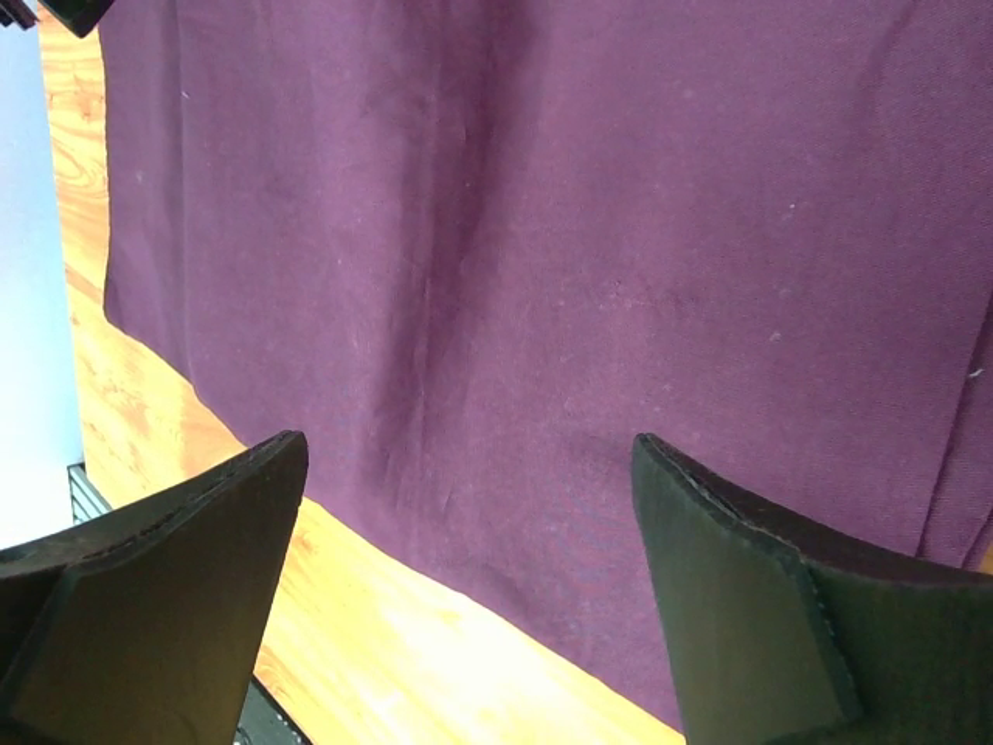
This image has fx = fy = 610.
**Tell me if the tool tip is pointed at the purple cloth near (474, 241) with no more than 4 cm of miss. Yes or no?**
yes

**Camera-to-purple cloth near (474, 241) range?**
23.9 cm

